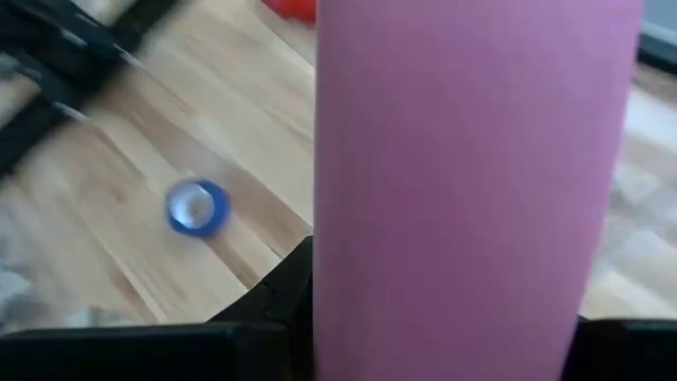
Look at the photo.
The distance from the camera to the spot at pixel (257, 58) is 437 mm.
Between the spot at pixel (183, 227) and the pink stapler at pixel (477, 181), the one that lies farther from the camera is the spot at pixel (183, 227).
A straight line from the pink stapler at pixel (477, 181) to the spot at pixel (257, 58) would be 443 mm long.
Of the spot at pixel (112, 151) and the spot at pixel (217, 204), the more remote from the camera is the spot at pixel (112, 151).
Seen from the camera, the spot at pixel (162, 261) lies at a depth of 372 mm.
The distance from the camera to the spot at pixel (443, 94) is 47 mm.
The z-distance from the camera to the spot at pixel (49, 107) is 462 mm.
